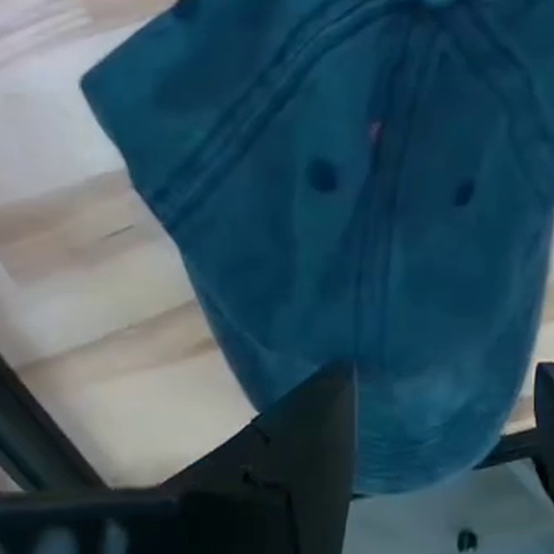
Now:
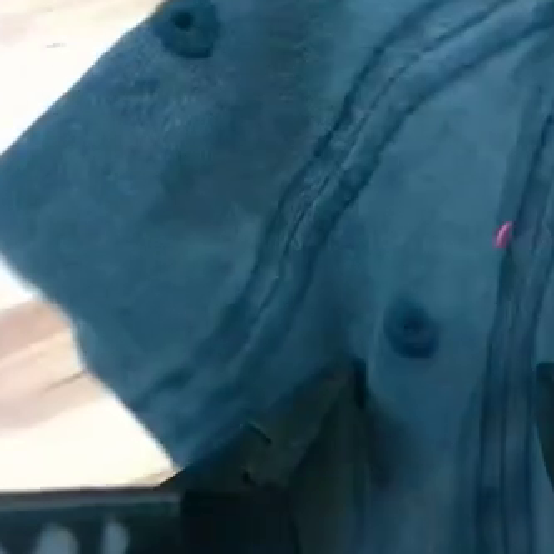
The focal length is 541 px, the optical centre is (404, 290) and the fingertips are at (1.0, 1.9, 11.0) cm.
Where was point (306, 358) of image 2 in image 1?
[247, 198]
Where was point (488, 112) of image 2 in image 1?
[364, 57]
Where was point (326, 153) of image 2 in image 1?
[266, 79]
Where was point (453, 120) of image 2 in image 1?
[344, 61]
